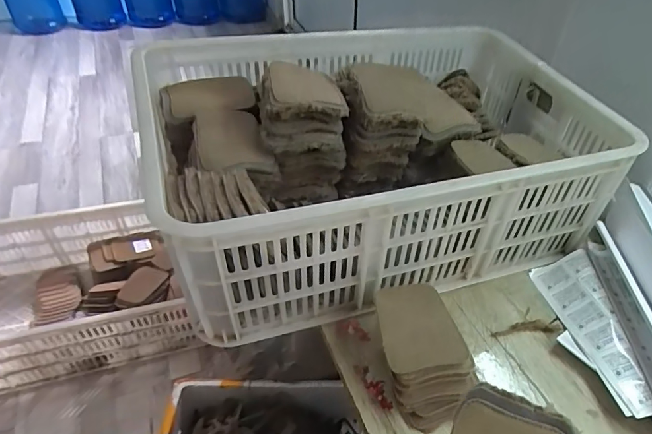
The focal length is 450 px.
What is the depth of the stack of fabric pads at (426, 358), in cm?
50.7
